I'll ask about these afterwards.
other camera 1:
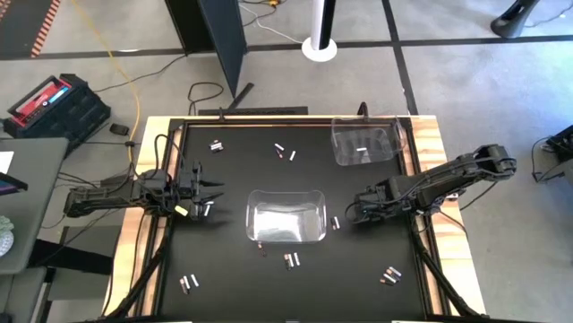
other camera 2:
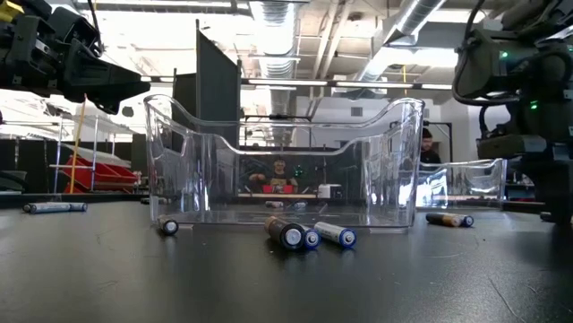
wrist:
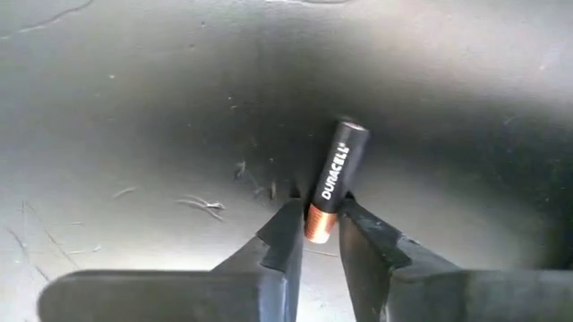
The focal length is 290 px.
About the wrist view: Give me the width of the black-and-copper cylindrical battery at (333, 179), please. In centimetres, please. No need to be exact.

About 1 cm across.

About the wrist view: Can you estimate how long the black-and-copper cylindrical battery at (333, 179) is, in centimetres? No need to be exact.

4 cm end to end.

